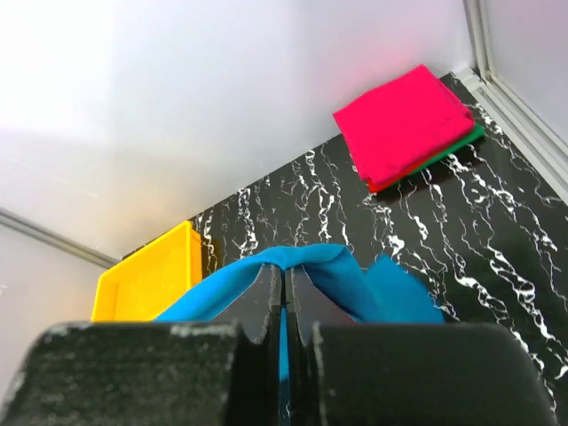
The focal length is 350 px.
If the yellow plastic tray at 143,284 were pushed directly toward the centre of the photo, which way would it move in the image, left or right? right
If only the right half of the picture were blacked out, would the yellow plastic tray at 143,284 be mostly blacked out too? no
